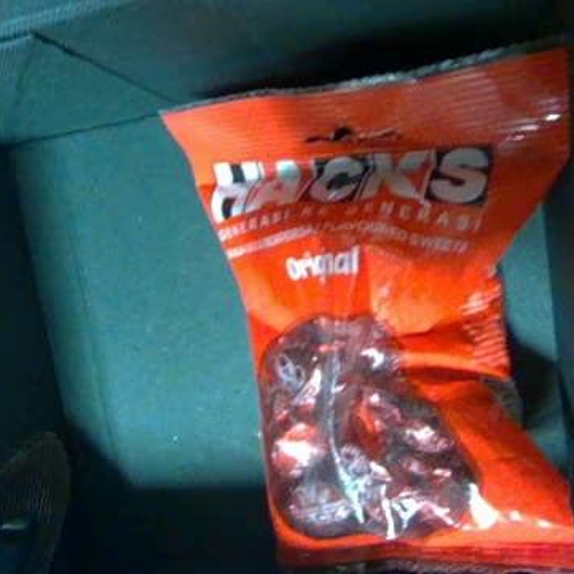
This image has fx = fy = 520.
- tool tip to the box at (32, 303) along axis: 109 mm
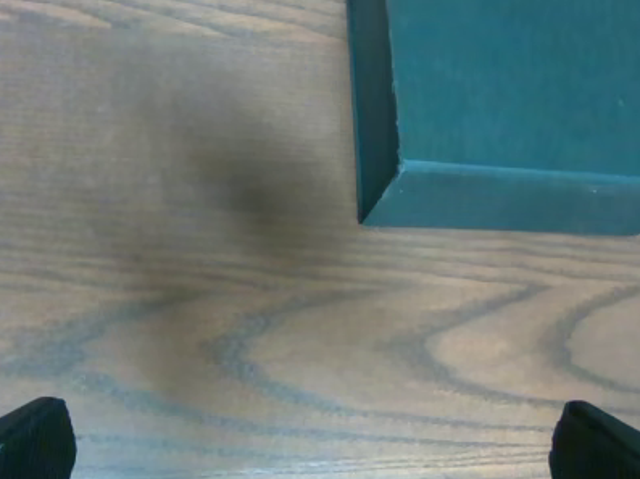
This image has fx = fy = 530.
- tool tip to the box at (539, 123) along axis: 210 mm
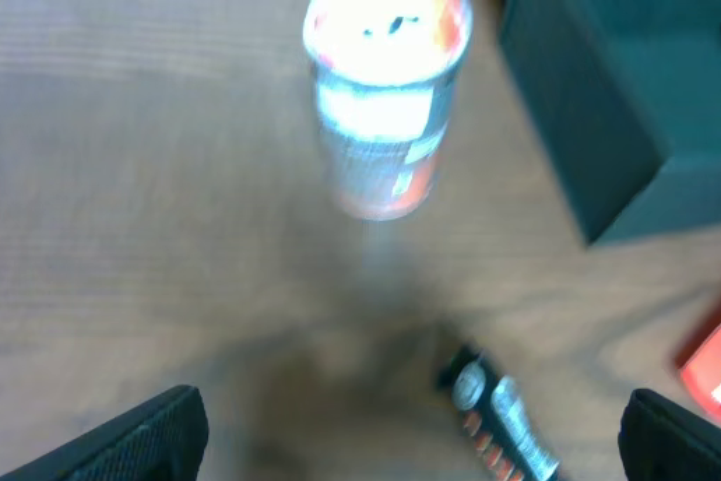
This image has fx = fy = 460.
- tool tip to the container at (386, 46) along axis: 138 mm
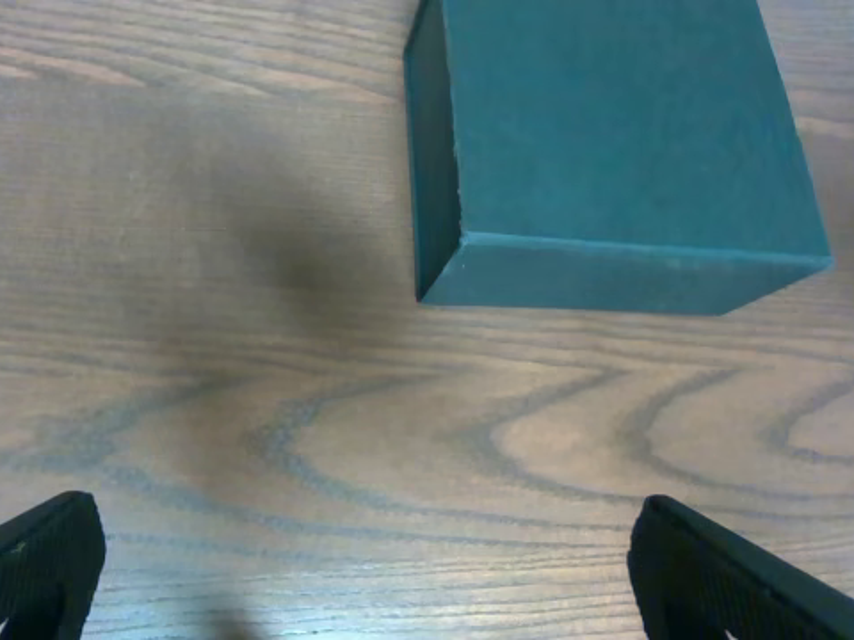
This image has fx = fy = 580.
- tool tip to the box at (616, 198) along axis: 208 mm
